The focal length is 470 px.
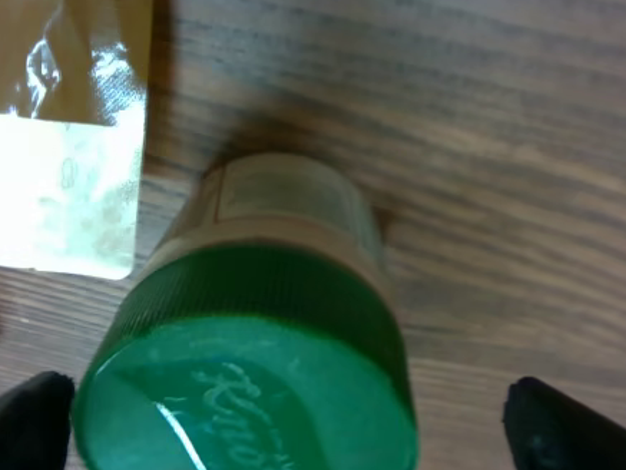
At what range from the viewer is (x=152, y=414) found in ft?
0.259

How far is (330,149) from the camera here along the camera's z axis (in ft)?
0.481

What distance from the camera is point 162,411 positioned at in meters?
0.079

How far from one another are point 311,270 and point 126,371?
0.037 meters

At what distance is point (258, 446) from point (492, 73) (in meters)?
0.117

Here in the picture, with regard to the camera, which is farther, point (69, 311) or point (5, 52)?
point (69, 311)

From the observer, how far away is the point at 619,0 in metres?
0.126

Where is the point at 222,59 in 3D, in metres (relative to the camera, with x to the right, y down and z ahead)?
(-0.026, -0.051, 0.134)

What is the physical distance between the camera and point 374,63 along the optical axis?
5.30 inches

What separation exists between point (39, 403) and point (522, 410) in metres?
0.088

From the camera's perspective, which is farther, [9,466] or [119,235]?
[119,235]

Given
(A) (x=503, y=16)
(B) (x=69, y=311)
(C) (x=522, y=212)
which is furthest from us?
(B) (x=69, y=311)

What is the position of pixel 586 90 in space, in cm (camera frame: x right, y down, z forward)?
(8.0, -4.2, 13.7)

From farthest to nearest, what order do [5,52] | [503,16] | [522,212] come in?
[522,212], [503,16], [5,52]

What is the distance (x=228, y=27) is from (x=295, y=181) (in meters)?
0.048

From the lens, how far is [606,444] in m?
0.068

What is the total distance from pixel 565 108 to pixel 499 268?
0.187 ft

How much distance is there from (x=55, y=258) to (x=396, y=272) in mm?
110

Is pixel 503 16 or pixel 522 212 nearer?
pixel 503 16

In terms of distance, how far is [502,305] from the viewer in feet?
0.568

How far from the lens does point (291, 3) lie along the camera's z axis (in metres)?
0.127

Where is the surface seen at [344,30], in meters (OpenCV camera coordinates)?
(0.009, -0.058, 0.130)

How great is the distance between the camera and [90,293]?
174 mm
